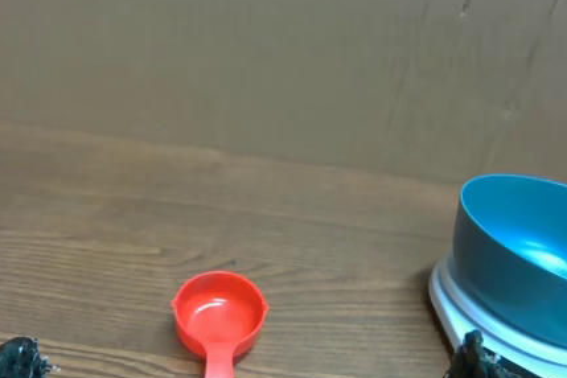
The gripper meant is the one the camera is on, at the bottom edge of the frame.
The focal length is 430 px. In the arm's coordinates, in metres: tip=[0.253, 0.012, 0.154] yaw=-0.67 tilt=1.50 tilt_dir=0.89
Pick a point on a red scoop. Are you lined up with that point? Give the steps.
Red scoop: at (220, 304)
Going straight down, the gripper lands: below the image
Gap right in the image ~ -0.003 m
Gap up in the image ~ 0.181 m
Image right, in the arm's axes = (cos(yaw), sin(yaw)) = (cos(-0.67), sin(-0.67)) = (0.784, -0.621)
Image up, in the arm's axes = (-sin(yaw), cos(yaw)) = (0.621, 0.784)
Move = gap right * image right + gap up * image up = -0.003 * (0.784, -0.621) + 0.181 * (0.621, 0.784) = (0.110, 0.144) m
Target = tip + move = (0.253, 0.012) + (0.110, 0.144) = (0.363, 0.156) m
Distance to move = sqrt(0.110**2 + 0.144**2) = 0.181 m
Lined up (within 0.02 m)? 0.181 >= 0.02, so no
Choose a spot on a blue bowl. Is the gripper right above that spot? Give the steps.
Blue bowl: at (563, 257)
Going straight down, the gripper lands: below the image
Gap right in the image ~ 0.297 m
Gap up in the image ~ 0.244 m
Image right, in the arm's axes = (cos(yaw), sin(yaw)) = (cos(-0.67), sin(-0.67)) = (0.784, -0.621)
Image up, in the arm's axes = (-sin(yaw), cos(yaw)) = (0.621, 0.784)
Move = gap right * image right + gap up * image up = 0.297 * (0.784, -0.621) + 0.244 * (0.621, 0.784) = (0.384, 0.007) m
Target = tip + move = (0.253, 0.012) + (0.384, 0.007) = (0.637, 0.019) m
Distance to move = sqrt(0.384**2 + 0.007**2) = 0.384 m
Lined up (within 0.02 m)? 0.384 >= 0.02, so no
